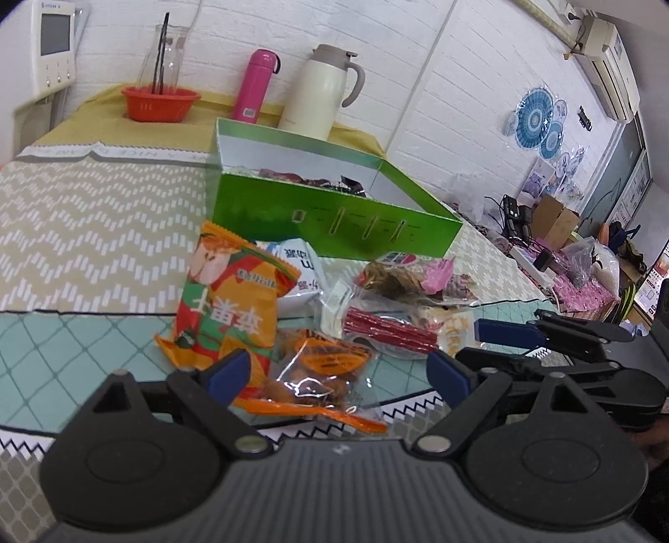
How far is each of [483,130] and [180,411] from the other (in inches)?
50.65

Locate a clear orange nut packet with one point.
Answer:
(322,376)

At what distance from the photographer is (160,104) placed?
455mm

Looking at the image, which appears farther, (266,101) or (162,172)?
(266,101)

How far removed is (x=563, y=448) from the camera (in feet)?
0.157

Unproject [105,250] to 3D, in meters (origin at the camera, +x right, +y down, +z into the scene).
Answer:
(-0.190, -0.021, 0.193)

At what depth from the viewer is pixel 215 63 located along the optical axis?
1.892ft

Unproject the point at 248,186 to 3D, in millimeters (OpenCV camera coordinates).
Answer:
(-75, -71, 228)

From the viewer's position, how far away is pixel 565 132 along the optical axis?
4.033ft

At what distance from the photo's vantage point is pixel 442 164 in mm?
1077

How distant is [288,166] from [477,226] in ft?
2.612

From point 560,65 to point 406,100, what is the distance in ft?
3.033

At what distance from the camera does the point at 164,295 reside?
0.623ft

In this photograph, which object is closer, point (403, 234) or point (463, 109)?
point (403, 234)

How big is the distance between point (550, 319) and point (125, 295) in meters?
0.318

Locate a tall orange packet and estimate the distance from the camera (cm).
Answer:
(230,309), 16.8 cm

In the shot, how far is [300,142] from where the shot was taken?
42.1cm

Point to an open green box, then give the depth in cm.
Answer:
[335,222], 28.3 cm

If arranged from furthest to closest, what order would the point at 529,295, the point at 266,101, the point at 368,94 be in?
1. the point at 368,94
2. the point at 266,101
3. the point at 529,295

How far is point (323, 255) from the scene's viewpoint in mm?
305
